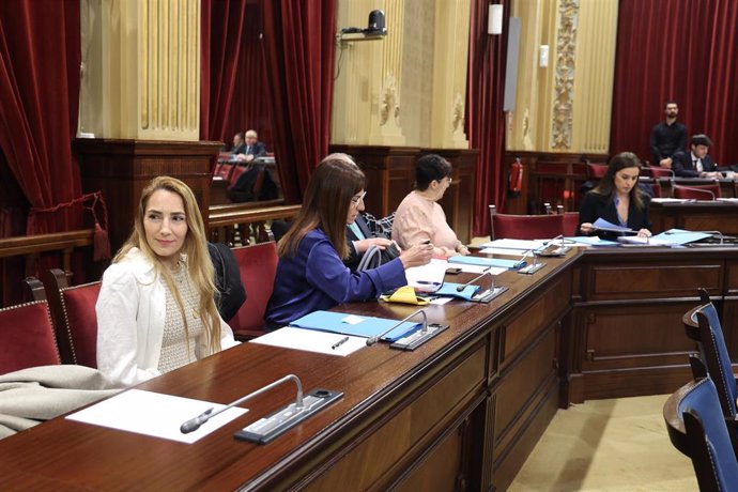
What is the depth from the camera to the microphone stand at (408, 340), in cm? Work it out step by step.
Edge pixels: (366, 344), (447, 327)
Real size across the view ≈ 23.6 cm
Apparent size = √((447 - 366)² + (344 - 327)²) = 83 px
Focal length ≈ 830 px
Distance from the camera = focal length × real size / apparent size = 830 × 23.6 / 83 = 236.0 cm
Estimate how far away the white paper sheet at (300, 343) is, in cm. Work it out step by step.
Edge pixels: (264, 334), (362, 348)
Real size across the view ≈ 27.3 cm
Apparent size = √((362 - 264)² + (348 - 334)²) = 99 px
Distance from the camera = focal length × real size / apparent size = 830 × 27.3 / 99 = 228.9 cm
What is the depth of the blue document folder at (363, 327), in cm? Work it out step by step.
Edge pixels: (296, 319), (413, 333)
Real size across the view ≈ 35.2 cm
Apparent size = √((413 - 296)² + (333 - 319)²) = 118 px
Distance from the camera = focal length × real size / apparent size = 830 × 35.2 / 118 = 247.6 cm
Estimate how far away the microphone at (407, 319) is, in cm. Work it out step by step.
Edge pixels: (367, 345), (426, 312)
Real size across the view ≈ 19.5 cm
Apparent size = √((426 - 367)² + (345 - 312)²) = 68 px
Distance from the camera = focal length × real size / apparent size = 830 × 19.5 / 68 = 238.0 cm
